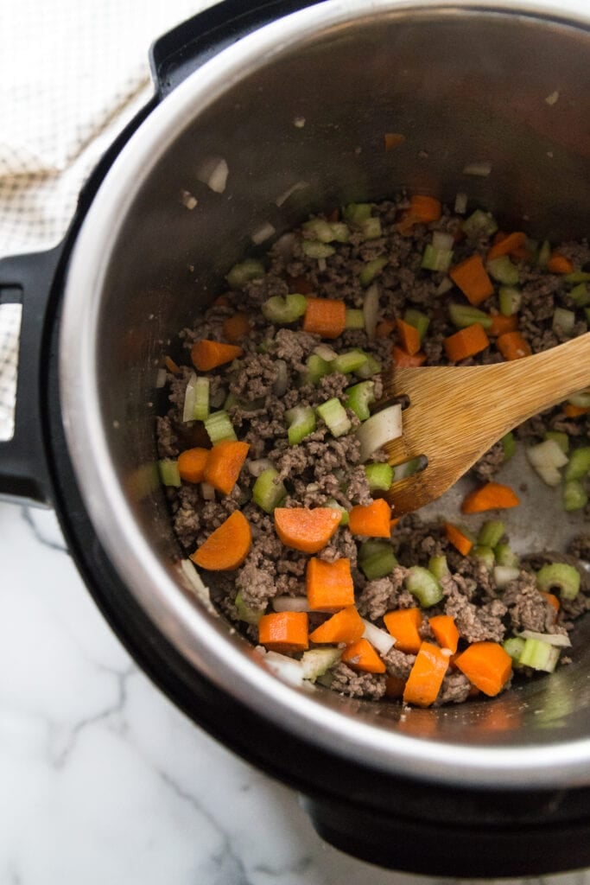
> length the white onion piece at (379, 430) please
A: 46 mm
B: 88 mm
C: 12 mm
D: 24 mm
D
> How far does the camera sit from the diced carrot at (306, 526)?
A: 180 mm
B: 386 mm
B
> How much distance separates the camera from the white onion piece at (379, 430)?
A: 90 mm
B: 149 mm
C: 246 mm
D: 409 mm
D
> The diced carrot at (306, 526): how long?
A: 128 mm
B: 21 mm
C: 70 mm
D: 39 mm
B
